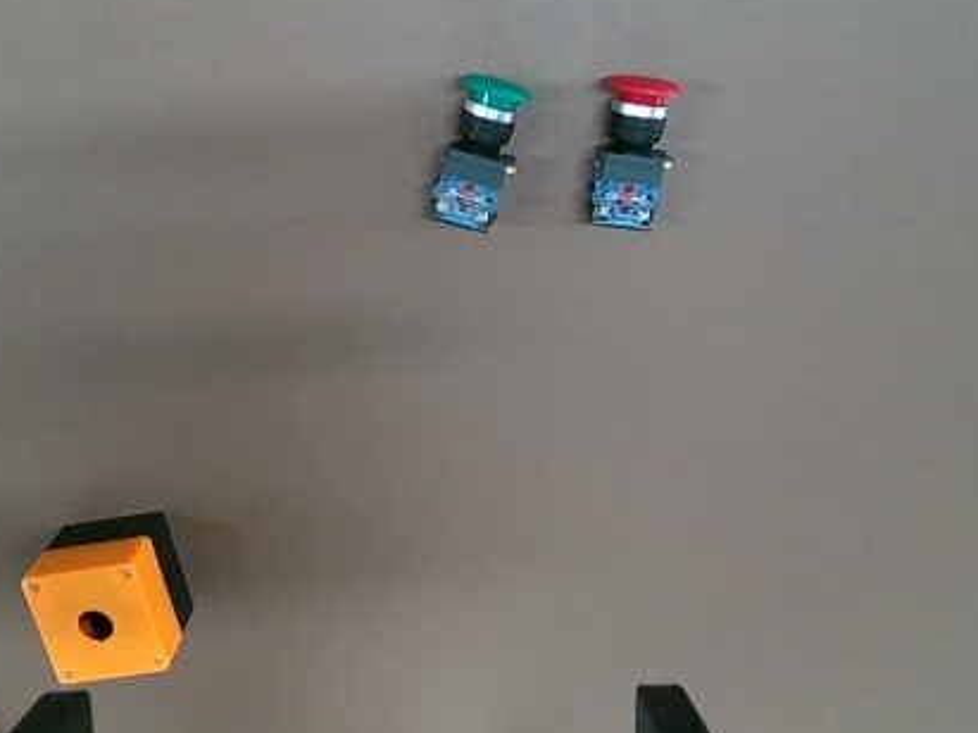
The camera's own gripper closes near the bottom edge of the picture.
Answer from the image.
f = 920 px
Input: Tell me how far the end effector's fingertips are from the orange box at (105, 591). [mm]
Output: 431 mm
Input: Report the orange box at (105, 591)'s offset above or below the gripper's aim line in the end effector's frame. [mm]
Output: 118 mm down
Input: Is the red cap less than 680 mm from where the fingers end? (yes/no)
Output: yes
